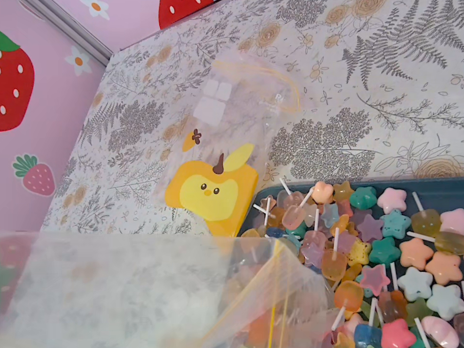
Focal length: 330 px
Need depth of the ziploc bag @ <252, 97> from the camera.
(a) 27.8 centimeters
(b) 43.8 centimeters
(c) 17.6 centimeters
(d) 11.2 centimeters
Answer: (b) 43.8 centimeters
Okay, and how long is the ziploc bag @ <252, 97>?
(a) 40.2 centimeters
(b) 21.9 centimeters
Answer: (b) 21.9 centimeters
